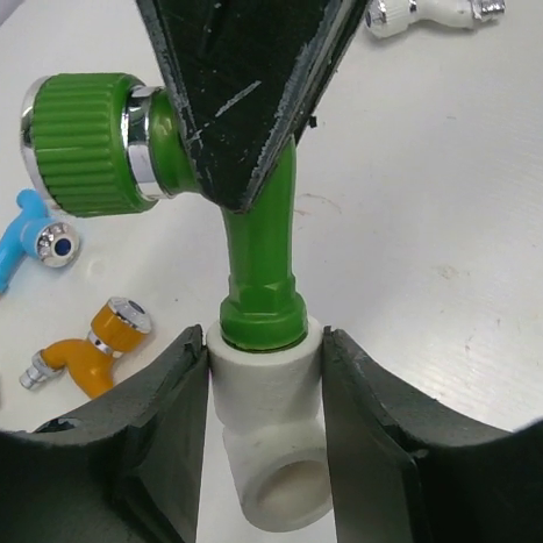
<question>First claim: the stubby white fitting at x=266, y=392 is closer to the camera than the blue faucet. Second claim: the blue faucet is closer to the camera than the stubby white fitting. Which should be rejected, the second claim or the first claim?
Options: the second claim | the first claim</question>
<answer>the second claim</answer>
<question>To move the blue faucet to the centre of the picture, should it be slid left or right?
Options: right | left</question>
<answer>right</answer>
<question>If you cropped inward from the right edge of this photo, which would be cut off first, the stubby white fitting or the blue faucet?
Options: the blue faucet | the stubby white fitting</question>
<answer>the stubby white fitting</answer>
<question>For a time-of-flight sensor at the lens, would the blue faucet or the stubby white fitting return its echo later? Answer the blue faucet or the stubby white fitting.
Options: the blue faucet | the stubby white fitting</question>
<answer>the blue faucet</answer>
